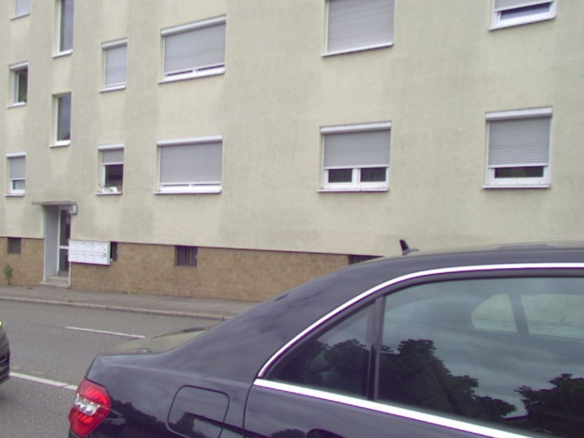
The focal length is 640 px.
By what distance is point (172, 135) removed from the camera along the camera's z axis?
16.5m

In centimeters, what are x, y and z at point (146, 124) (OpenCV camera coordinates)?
(-396, -252, 1698)

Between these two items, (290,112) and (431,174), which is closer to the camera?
(431,174)

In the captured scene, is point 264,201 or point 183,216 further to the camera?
point 183,216

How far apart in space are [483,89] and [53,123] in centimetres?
1284

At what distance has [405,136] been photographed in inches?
523

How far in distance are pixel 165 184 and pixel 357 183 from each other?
5.44 m

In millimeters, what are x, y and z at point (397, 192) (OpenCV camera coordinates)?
(2087, -522, 13335)

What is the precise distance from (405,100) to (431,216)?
7.66 ft

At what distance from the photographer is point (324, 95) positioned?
14.3 metres

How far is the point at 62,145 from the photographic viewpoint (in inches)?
749

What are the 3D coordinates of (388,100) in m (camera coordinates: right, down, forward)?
(1.93, -2.36, 13.51)

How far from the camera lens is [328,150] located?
563 inches

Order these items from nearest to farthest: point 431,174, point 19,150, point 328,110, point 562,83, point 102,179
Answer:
point 562,83, point 431,174, point 328,110, point 102,179, point 19,150

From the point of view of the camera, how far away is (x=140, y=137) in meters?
17.1

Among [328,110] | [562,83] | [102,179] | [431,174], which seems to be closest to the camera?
[562,83]

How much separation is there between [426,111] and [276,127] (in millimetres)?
3468

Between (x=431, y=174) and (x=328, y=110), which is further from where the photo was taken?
(x=328, y=110)

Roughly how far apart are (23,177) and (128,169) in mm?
5069

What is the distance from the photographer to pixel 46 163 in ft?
62.7

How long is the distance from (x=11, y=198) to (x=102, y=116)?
193 inches

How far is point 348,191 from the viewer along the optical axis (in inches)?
545

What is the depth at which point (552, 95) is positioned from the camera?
12012 millimetres
